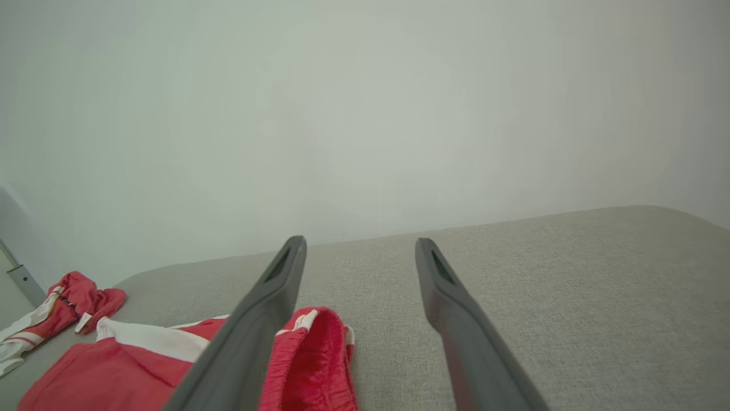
Q1. distance from the spot at pixel (x=104, y=28) to the spot at pixel (x=408, y=224)? Use inches. Tell me briefly.
A1. I'd say 32.5 inches.

Q2. Compute the depth of the spot at pixel (x=228, y=76) in camera coordinates. Use inches. Tell me briefly.
A2. Close to 23.7 inches.

Q3. Based on this photo, what's the distance between the spot at pixel (x=458, y=155) and the spot at pixel (x=228, y=76)? Use inches. Tell me briefly.
A3. Close to 20.5 inches.

Q4. So how far is the spot at pixel (x=339, y=189) from the spot at pixel (x=494, y=283)? Use inches. Tell me briefly.
A4. ~16.9 inches

Q5. From where the camera is, is the spot at pixel (x=494, y=283) the more distant one compared to the spot at pixel (x=408, y=224)? Reply YES or NO.
A5. NO

Q6. Camera distance of the spot at pixel (x=339, y=189)? Use inches. Tell me briefly.
A6. It's 25.8 inches away.

Q7. i need the depth for the spot at pixel (x=458, y=155)
Use inches. Tell me briefly.
A7. 22.8 inches, roughly.

